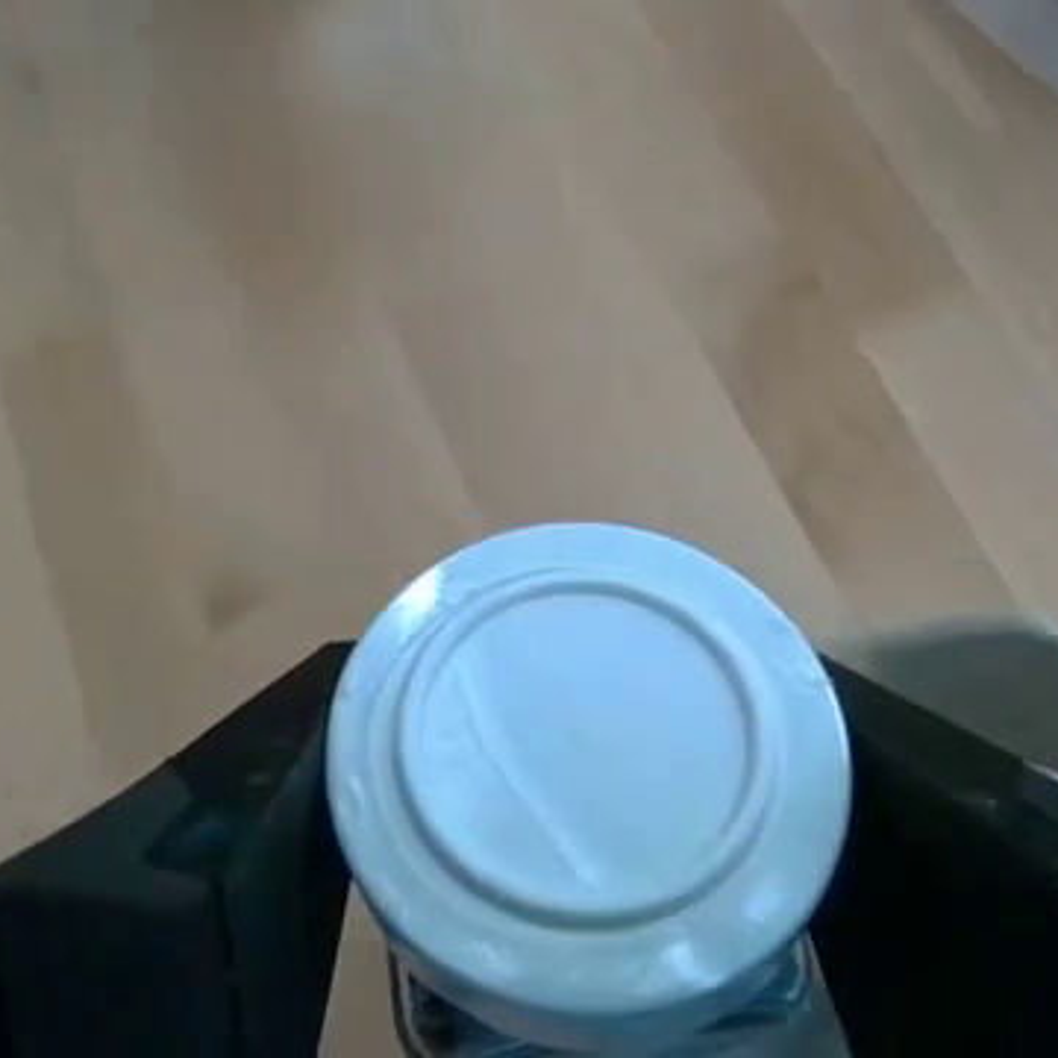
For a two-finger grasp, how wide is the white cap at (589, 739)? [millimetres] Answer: 43 mm
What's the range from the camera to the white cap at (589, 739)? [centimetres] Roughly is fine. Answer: 8 cm
